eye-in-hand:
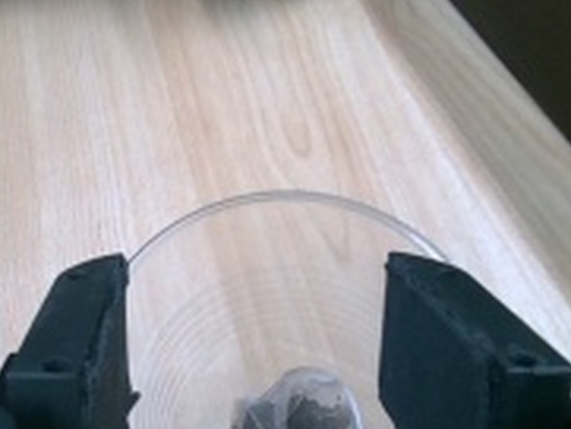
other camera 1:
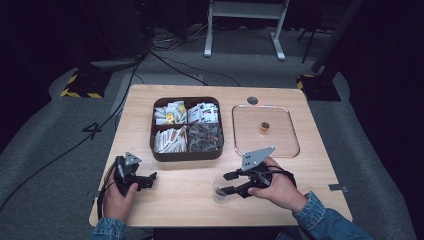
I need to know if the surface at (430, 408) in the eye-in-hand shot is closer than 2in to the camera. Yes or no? No.
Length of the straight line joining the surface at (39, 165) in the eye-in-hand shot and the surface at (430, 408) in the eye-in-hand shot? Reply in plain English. Roughly 8.7in.
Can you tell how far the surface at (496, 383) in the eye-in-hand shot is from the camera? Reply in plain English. Maybe 3.0in.
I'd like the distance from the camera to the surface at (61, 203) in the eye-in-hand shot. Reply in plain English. 10.2in.
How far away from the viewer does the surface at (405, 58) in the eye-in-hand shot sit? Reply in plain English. The camera is 11.5in from the surface at (405, 58) in the eye-in-hand shot.
